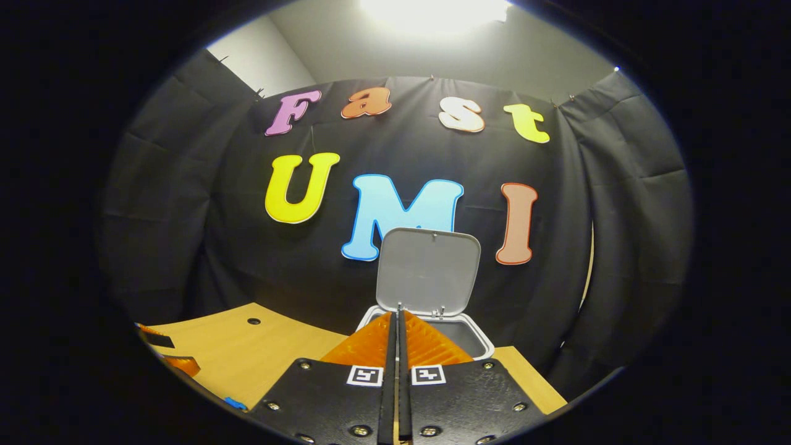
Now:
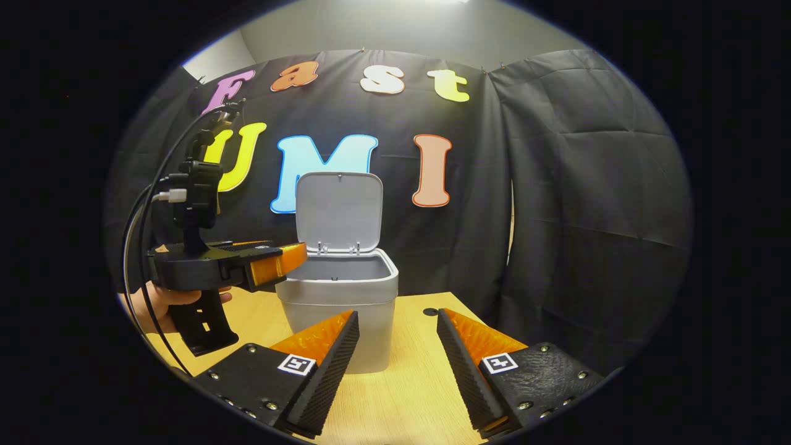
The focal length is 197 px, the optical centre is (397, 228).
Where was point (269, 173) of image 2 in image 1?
[342, 213]
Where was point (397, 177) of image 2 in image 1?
[482, 231]
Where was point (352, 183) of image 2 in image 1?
[447, 244]
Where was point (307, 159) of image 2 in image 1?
[386, 203]
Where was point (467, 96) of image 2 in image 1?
[547, 136]
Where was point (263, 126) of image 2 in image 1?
[336, 157]
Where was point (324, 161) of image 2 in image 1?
[405, 207]
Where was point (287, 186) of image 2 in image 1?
[362, 230]
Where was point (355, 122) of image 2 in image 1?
[436, 163]
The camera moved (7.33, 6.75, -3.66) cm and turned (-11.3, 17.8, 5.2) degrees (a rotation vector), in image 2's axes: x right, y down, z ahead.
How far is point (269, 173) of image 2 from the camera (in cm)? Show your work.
In image 1: (342, 213)
Lens distortion: too large to triangulate
Depth ≈ 54.3 cm
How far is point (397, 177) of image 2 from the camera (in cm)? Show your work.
In image 1: (482, 231)
Lens distortion: too large to triangulate
Depth ≈ 63.6 cm
